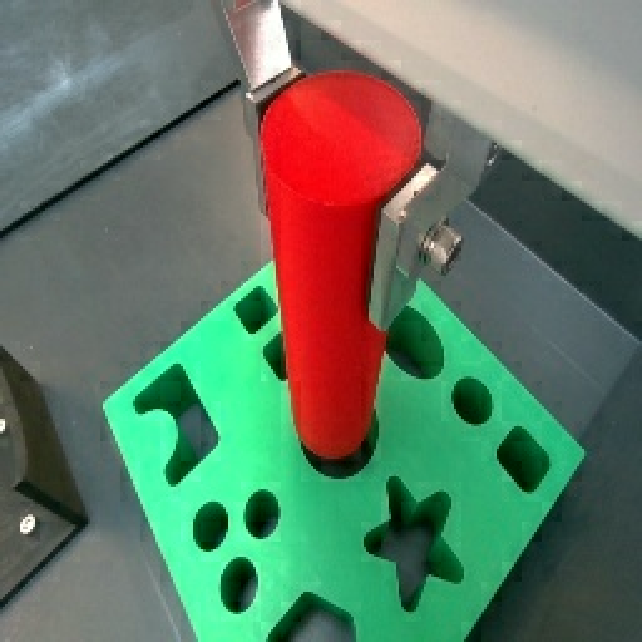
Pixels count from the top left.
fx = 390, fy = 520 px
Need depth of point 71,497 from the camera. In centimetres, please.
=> 28 cm.
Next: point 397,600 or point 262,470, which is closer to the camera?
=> Point 397,600.
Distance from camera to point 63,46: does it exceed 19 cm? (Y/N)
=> Y.
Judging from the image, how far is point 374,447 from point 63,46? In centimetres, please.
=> 48 cm.
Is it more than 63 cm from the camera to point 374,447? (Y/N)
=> N.
